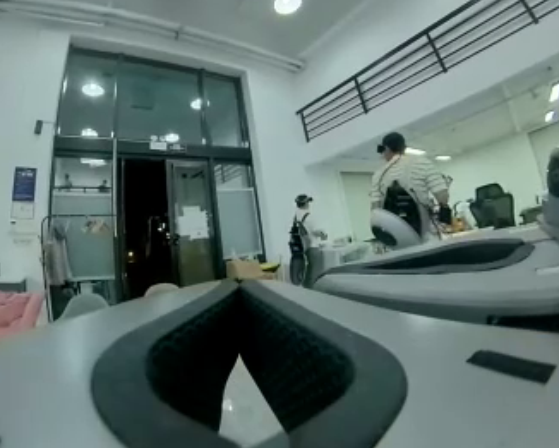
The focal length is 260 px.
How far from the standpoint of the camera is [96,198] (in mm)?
3194

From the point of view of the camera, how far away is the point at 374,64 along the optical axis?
13.005 feet

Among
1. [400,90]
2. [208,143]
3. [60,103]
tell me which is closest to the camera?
[60,103]

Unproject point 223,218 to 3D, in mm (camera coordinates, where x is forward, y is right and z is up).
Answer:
(4595, -989, 75)

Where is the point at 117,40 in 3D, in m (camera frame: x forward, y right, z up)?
(3.044, -2.688, 2.988)

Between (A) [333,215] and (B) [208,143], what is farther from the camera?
(A) [333,215]

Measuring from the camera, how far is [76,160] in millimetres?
2993

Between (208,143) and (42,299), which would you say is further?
(208,143)

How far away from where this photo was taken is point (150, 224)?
12.347ft

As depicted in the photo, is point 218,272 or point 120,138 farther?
point 218,272

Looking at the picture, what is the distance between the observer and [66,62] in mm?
2561

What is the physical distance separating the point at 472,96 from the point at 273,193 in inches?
144.31

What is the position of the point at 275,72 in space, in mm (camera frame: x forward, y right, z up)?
(5268, -12, 3436)

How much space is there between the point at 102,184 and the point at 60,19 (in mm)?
2760

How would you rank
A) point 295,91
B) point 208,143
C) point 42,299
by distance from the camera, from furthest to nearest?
point 295,91 > point 208,143 > point 42,299

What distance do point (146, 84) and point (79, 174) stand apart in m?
2.030

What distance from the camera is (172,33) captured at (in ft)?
11.426

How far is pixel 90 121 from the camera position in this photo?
10.208 feet

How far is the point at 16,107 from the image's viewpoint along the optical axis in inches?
84.68

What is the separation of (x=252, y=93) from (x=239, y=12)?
6.156ft

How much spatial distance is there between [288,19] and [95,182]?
17.260 feet

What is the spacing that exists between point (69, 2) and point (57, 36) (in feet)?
1.968

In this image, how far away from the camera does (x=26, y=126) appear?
7.488ft
